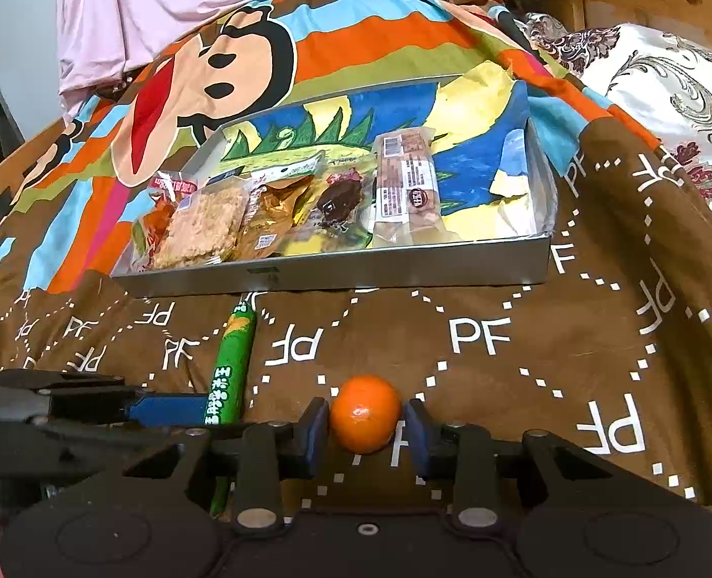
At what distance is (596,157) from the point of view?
0.178 m

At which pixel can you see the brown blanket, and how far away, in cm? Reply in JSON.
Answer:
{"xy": [540, 375], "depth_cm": 15.1}

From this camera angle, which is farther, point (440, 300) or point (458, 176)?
point (458, 176)

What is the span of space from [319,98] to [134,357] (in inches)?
12.86

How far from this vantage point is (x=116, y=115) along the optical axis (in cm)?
54.3

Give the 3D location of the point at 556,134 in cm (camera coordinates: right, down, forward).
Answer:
(14.1, -11.4, 22.7)

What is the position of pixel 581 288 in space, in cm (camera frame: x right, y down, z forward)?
(11.8, -0.2, 17.2)

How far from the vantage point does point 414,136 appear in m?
0.270

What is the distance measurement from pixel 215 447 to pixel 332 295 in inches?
6.09

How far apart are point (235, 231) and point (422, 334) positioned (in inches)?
6.79

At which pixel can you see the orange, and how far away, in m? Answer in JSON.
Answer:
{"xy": [365, 413], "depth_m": 0.130}

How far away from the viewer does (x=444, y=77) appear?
33.5 centimetres

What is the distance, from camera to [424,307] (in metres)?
0.201

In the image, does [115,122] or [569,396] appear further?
[115,122]

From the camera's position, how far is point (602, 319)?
155mm

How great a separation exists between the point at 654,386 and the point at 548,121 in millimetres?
204

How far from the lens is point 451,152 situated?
0.966 feet

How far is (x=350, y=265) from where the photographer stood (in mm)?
210

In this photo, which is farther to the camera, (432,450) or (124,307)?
(124,307)
